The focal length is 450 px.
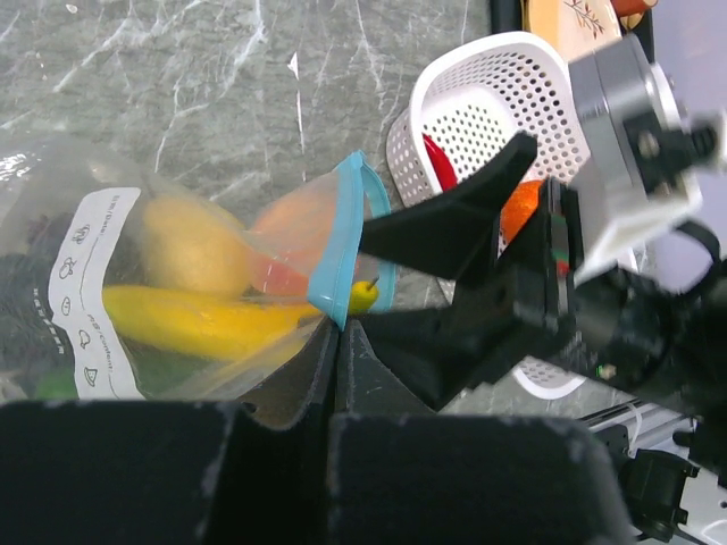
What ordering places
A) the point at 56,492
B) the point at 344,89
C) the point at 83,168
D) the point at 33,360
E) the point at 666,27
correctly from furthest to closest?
the point at 666,27
the point at 344,89
the point at 83,168
the point at 33,360
the point at 56,492

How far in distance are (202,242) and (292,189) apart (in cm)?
13.5

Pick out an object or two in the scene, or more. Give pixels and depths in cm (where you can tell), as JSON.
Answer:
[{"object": "white basket", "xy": [489, 68], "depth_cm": 47.8}, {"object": "teal zipper", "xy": [341, 239]}, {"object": "red chili", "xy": [437, 165]}, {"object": "table", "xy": [170, 68], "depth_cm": 36.4}]

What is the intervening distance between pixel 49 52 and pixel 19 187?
0.344 ft

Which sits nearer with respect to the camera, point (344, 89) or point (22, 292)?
point (22, 292)

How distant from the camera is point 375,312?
0.201 metres

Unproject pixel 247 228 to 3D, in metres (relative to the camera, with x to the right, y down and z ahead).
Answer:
(-0.100, -0.041, 0.387)

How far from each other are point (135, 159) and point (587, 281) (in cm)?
33.2

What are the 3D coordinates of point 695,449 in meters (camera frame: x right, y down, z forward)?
(0.170, 0.088, 0.224)

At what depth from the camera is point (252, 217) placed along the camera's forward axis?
392 mm

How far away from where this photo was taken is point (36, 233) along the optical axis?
29.7cm

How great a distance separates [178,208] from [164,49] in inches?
5.68

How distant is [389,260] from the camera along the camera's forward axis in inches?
10.44

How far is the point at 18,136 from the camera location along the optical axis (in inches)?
12.30

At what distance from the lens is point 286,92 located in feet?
1.354

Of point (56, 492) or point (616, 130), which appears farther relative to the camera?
point (616, 130)

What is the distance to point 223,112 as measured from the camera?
15.10 inches

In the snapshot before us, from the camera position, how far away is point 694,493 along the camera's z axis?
0.447 m
